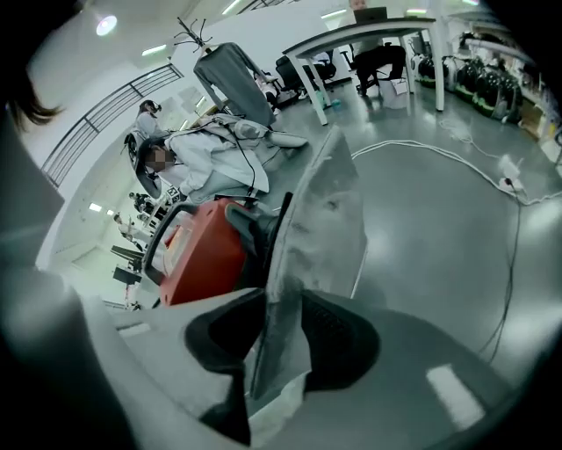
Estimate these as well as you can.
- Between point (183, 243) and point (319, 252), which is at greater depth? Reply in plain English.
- Measured from the camera, the farther of point (183, 243) and point (319, 252) is point (183, 243).
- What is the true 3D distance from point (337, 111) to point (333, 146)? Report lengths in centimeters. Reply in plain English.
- The Euclidean distance from point (337, 111) to point (333, 146) measures 164.2 centimetres.
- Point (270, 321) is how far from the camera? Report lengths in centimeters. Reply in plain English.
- The camera depth at point (270, 321) is 9.4 centimetres.
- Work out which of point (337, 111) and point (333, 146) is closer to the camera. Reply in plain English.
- Looking at point (337, 111) and point (333, 146), the camera sits closer to point (333, 146).
